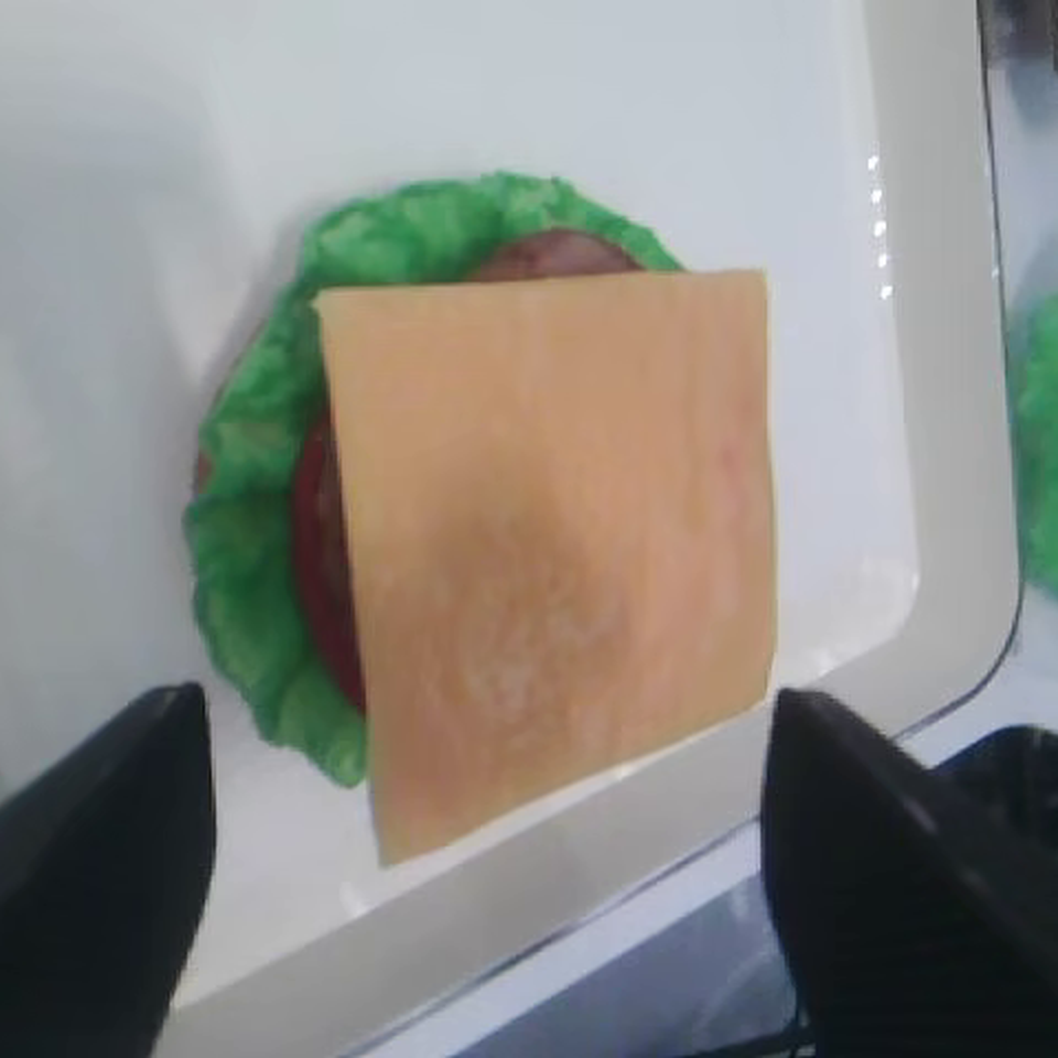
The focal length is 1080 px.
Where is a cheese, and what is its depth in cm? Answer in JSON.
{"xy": [547, 554], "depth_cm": 16.8}
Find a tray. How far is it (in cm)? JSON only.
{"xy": [20, 730], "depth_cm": 18.1}
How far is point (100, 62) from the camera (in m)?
0.174
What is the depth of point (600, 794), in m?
0.250
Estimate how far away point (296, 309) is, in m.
0.173
